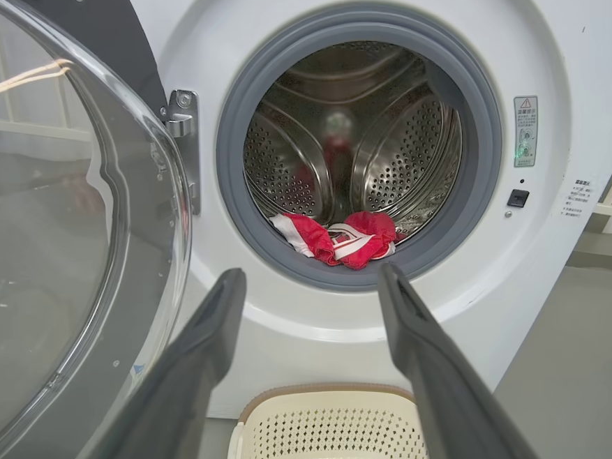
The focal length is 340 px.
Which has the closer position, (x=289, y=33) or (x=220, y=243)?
(x=289, y=33)

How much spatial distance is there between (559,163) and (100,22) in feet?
1.442

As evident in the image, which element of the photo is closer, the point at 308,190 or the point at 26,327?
the point at 26,327

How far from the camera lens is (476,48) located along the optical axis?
31.4 cm

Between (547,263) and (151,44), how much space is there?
497mm

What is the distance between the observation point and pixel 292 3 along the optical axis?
300mm

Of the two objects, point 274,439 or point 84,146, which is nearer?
point 84,146

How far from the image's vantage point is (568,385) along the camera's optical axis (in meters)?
0.704

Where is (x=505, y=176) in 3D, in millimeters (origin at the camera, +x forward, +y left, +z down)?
(374, -228, -60)

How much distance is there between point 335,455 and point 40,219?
1.687 feet

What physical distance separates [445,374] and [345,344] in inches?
16.75

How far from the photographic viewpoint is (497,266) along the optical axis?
1.385 ft

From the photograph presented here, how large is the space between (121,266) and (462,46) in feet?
1.195

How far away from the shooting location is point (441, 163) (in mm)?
667

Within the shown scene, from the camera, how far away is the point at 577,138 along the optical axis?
335 millimetres

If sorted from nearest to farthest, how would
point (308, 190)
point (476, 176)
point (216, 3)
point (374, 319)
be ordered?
point (216, 3)
point (476, 176)
point (374, 319)
point (308, 190)

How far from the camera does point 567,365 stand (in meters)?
0.758

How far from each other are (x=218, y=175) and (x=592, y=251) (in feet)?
4.343

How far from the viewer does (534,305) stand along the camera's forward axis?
1.428 ft

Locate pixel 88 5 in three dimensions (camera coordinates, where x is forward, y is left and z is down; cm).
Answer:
(20.3, 13.4, -13.8)

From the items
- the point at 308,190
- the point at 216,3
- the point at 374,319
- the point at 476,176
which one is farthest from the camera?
the point at 308,190

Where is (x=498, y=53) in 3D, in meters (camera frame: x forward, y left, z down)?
(0.315, -0.190, -0.173)

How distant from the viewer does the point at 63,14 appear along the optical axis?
18.9 centimetres
